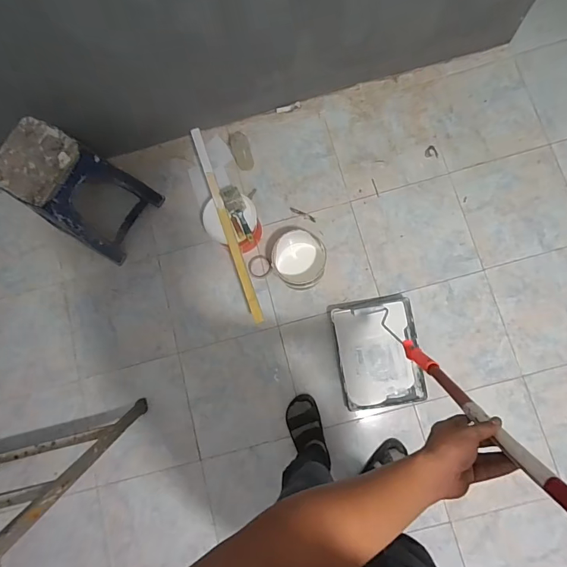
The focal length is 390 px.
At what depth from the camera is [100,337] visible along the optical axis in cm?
146.9

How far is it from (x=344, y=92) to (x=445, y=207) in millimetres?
610

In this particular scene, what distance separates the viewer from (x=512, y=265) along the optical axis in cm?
141.3

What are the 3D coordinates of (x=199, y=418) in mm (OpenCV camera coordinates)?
(-296, 474, 1380)

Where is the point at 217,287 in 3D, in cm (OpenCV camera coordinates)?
(-24.6, 1.4, 146.6)

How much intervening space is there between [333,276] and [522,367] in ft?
2.356

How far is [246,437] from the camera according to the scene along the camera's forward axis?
1.373m

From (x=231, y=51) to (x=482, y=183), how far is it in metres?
1.009

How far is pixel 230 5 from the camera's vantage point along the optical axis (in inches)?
47.76

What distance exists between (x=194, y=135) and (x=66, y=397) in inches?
40.67

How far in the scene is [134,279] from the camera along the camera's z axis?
150.9 centimetres

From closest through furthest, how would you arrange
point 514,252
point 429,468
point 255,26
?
point 429,468 → point 255,26 → point 514,252

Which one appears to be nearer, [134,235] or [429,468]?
[429,468]

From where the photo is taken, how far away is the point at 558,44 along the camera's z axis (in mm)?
1547

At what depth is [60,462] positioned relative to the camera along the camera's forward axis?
139.0 cm

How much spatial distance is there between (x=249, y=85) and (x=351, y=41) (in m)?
0.381

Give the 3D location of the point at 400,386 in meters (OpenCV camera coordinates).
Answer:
(0.396, 0.350, 1.330)

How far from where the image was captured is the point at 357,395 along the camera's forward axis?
1.339 meters

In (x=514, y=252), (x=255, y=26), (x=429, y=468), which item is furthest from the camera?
(x=514, y=252)

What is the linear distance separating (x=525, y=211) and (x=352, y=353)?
820 millimetres

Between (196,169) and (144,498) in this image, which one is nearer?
(144,498)

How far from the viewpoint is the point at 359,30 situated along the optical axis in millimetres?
1322

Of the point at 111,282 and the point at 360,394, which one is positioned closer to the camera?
the point at 360,394
